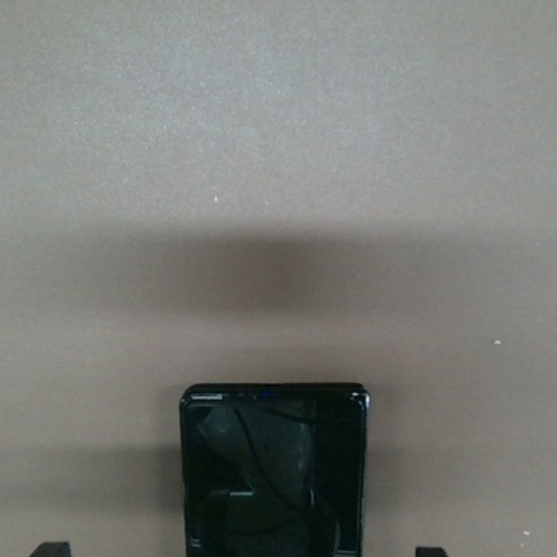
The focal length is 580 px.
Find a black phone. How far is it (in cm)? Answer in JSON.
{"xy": [272, 452], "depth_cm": 22.0}
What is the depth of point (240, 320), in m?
0.217
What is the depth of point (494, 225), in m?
0.209
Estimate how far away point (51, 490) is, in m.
0.234
